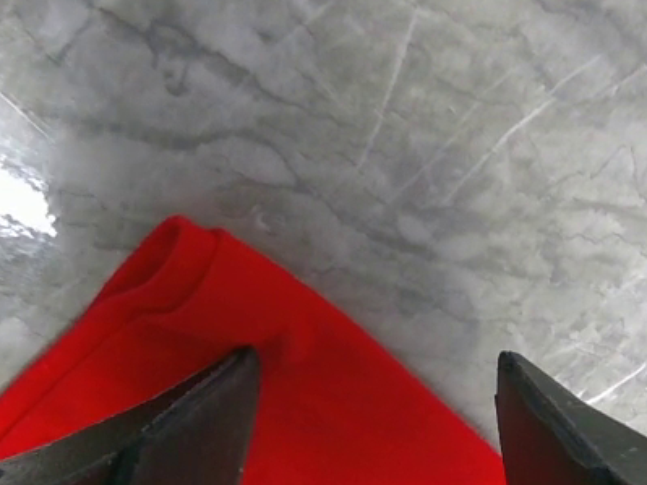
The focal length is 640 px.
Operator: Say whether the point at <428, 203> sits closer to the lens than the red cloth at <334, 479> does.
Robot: Yes
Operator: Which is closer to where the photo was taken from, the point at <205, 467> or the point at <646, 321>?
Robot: The point at <205, 467>, by the look of it.
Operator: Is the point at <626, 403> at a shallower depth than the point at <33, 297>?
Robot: No
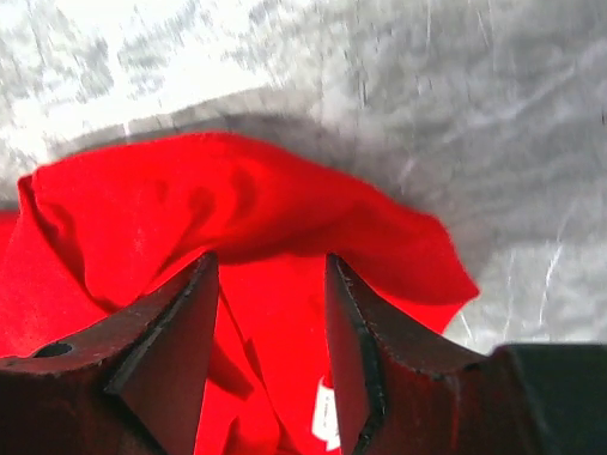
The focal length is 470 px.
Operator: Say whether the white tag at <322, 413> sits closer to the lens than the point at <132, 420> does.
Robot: No
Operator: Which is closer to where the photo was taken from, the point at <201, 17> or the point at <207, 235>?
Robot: The point at <201, 17>, by the look of it.
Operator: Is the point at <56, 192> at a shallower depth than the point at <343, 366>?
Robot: No
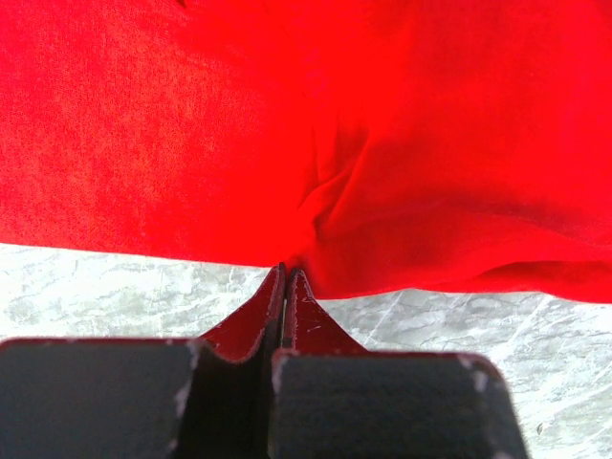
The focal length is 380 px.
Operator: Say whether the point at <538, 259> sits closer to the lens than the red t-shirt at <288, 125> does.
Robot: No
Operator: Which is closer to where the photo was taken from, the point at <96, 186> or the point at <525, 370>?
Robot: The point at <96, 186>, by the look of it.
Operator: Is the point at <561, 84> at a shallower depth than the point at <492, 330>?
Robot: Yes
